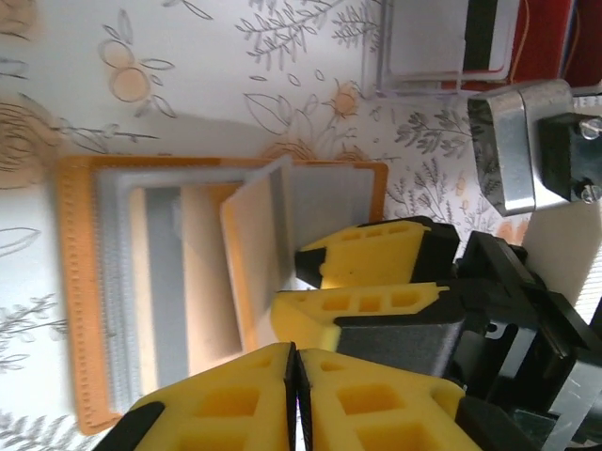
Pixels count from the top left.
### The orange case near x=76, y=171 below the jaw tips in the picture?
No

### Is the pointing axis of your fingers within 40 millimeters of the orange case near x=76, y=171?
No

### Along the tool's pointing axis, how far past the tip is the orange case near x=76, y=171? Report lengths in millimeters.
48

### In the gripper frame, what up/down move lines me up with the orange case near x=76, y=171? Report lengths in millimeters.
35 up

